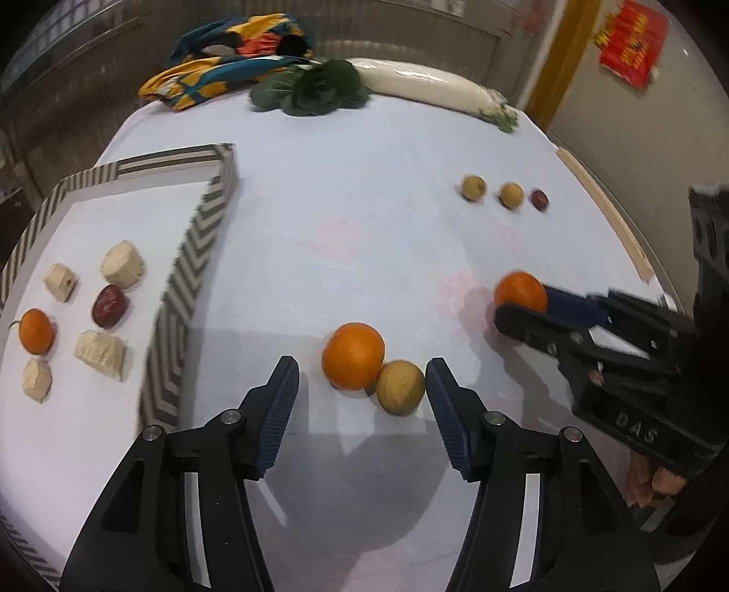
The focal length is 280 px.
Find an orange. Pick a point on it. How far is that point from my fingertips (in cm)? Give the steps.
Where the fingertips would meet: at (360, 370), depth ≈ 13.1 cm
Orange: at (353, 356), depth ≈ 11.6 cm
Ahead = object depth - fingertip depth = 11.6 - 13.1 = -1.5 cm
Right of the fingertips ≈ -0.3 cm
Down from the fingertips ≈ -1.0 cm
Distance = sqrt(ahead^2 + right^2 + down^2) = sqrt((-1.5)^2 + (-0.3)^2 + (-1.0)^2) = 1.8 cm
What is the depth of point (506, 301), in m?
0.139
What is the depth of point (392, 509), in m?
0.104
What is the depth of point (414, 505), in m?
0.106
